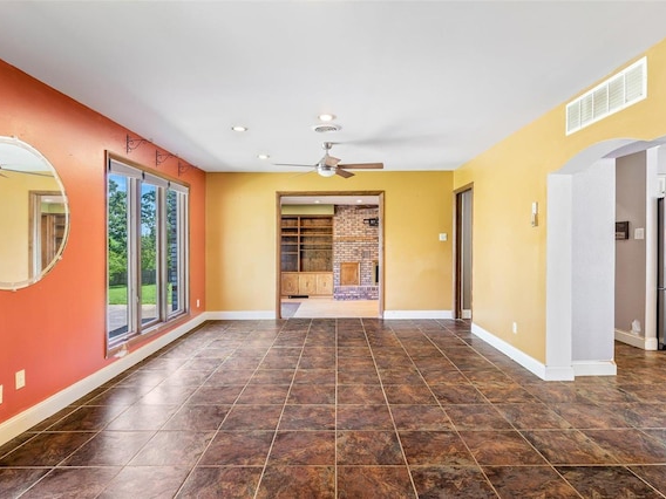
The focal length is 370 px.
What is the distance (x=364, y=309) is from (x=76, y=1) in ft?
21.0

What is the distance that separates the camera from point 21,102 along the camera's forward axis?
270 centimetres

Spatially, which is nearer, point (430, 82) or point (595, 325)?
point (430, 82)

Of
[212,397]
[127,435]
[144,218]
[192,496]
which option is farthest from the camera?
[144,218]

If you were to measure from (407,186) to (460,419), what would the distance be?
4368mm

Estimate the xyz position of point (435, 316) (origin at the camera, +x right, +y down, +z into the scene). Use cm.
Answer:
(179, 117, 636)

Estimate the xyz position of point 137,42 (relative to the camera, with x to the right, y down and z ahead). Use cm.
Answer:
(-118, -125, 227)

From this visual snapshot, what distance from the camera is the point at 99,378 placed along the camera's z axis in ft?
11.6

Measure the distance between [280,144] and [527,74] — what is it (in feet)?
9.31

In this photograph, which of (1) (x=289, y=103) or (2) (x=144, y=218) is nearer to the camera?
(1) (x=289, y=103)

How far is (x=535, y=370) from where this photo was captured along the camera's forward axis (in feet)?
12.0

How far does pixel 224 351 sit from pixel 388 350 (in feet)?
6.63

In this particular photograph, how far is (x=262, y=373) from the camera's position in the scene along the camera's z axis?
12.5ft

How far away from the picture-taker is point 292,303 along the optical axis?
8.61 metres

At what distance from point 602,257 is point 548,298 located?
2.66ft

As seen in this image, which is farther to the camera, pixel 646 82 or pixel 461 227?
pixel 461 227

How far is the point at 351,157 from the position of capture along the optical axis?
5303 mm

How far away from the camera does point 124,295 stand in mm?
4173

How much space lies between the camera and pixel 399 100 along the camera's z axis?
314 cm

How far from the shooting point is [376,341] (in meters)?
4.97

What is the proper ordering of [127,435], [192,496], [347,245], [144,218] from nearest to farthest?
[192,496]
[127,435]
[144,218]
[347,245]

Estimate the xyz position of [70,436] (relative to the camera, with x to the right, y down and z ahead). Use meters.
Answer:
(-1.81, 1.29, 2.61)

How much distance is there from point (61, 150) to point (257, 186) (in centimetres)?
349
